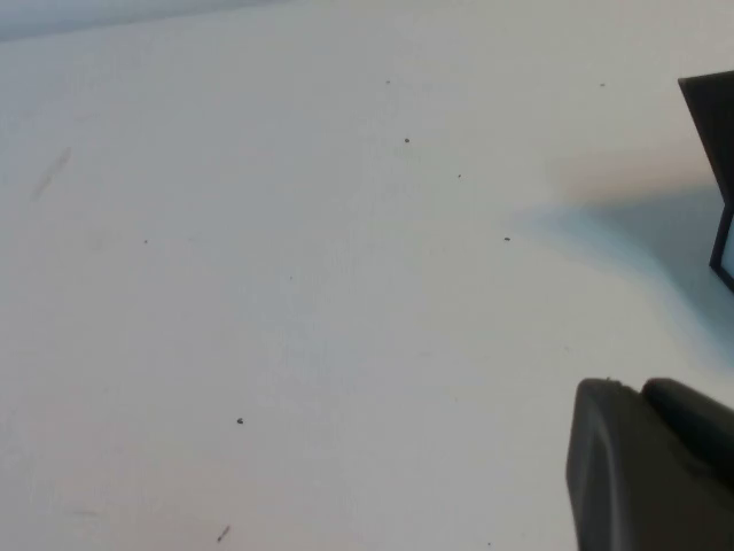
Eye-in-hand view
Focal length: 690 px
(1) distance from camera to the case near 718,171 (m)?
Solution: 0.295 m
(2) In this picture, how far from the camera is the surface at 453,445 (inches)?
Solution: 11.6 in
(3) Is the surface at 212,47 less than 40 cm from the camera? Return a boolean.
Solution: False
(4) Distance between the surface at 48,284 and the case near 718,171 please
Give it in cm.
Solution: 36.7 cm
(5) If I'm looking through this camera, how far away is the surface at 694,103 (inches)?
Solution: 12.4 in
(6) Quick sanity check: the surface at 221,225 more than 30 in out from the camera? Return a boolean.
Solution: False
